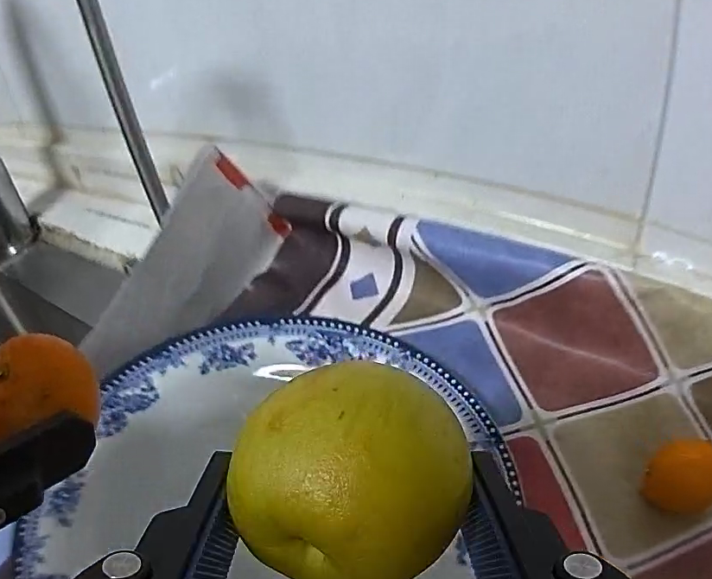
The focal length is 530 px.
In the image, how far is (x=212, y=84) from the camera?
1.035ft

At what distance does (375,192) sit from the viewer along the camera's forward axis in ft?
0.967

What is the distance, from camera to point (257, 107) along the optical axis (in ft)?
1.022

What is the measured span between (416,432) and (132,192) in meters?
0.393

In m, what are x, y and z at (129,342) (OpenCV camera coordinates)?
(-0.116, 0.026, 0.254)

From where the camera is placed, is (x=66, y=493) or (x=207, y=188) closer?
(x=66, y=493)

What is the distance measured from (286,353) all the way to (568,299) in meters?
0.139

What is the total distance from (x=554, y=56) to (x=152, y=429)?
250 millimetres

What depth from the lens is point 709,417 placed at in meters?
0.208

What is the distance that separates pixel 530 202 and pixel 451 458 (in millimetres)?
190

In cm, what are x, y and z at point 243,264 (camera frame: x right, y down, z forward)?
(-6.5, -1.5, 30.6)

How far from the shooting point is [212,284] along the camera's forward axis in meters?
0.289

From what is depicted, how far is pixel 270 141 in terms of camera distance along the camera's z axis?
0.324m

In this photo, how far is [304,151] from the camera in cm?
31.5

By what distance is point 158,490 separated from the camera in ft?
0.707

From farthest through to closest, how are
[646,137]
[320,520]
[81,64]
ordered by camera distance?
[81,64] > [646,137] > [320,520]

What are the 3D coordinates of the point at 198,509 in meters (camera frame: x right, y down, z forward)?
(-0.029, 0.040, 0.089)

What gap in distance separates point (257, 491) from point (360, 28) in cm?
22.5

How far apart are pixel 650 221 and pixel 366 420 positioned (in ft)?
0.651

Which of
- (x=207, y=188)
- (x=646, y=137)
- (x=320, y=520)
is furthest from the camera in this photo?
(x=207, y=188)

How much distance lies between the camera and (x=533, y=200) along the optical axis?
0.255 m

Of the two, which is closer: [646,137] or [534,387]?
[646,137]

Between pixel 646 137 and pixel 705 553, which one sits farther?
pixel 646 137
